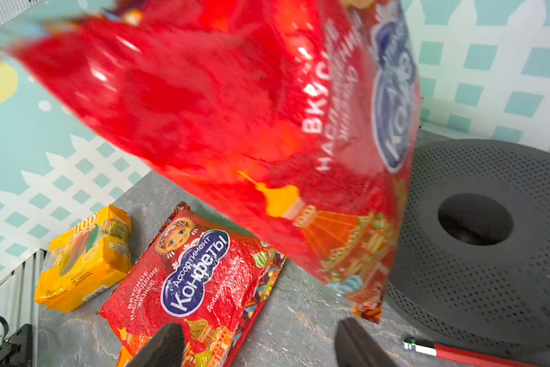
- If the image were rotated 180 degrees, which side would the dark grey perforated spool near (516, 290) be on, right or left?
- left
- If the dark grey perforated spool were removed, would the number of items to the left of the gripper, from the camera's view, go down?
- no
